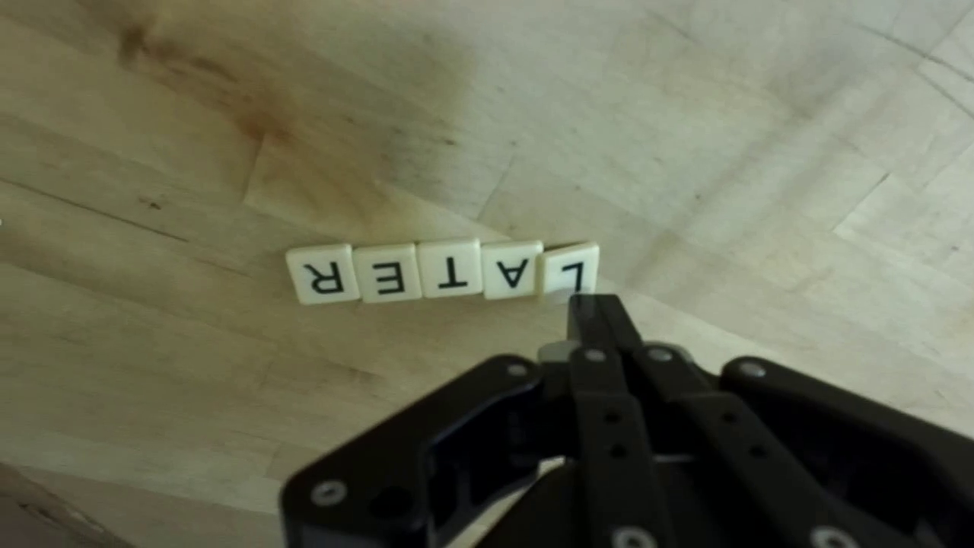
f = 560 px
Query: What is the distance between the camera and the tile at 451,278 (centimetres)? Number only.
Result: 17.1
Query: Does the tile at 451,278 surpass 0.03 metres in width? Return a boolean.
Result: false
